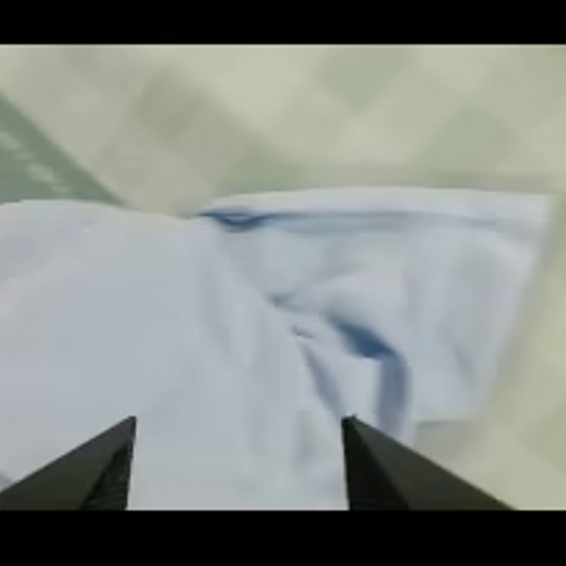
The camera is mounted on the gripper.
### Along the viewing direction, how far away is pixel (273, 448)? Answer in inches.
13.8

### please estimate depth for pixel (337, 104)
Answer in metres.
0.356

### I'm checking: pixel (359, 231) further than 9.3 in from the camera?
yes

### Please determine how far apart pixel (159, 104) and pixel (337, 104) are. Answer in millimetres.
103

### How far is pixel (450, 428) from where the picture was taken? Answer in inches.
13.9

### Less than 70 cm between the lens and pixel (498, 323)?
yes

